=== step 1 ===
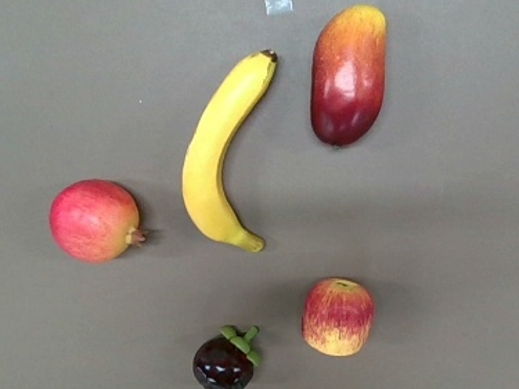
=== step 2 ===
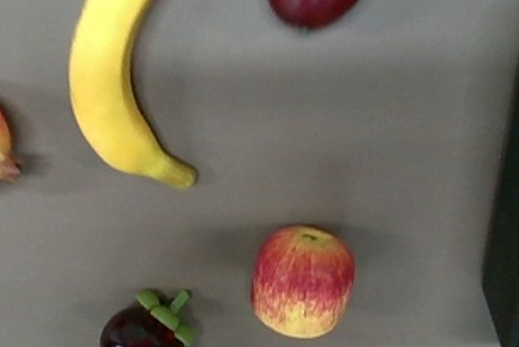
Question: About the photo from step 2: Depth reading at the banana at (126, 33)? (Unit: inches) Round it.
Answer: 15in

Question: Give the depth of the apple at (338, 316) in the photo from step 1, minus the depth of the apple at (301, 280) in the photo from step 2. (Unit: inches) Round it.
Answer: 3in

